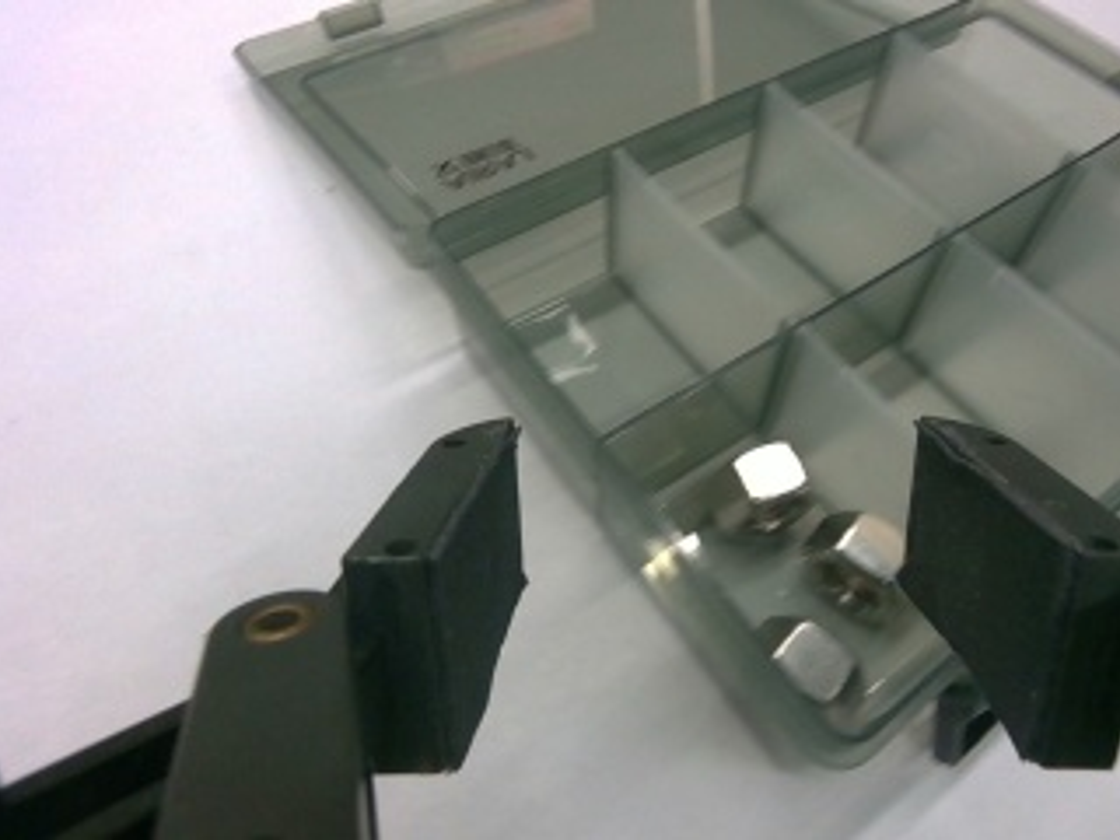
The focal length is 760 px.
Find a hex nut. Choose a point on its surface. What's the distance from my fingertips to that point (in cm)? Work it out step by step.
Where the fingertips would meet: pixel (722, 470), depth ≈ 11.4 cm
Hex nut: pixel (813, 659), depth ≈ 13.5 cm
Forward = object depth − fingertip depth = 13.5 − 11.4 = 2.1 cm
Right of the fingertips ≈ 1.8 cm
Down from the fingertips ≈ 3.5 cm
Straight-line distance = √(forward² + right² + down²) = √(2.1² + 1.8² + 3.5²) = 4.5 cm
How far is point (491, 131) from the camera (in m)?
0.243
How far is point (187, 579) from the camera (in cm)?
15.9
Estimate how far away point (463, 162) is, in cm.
23.0
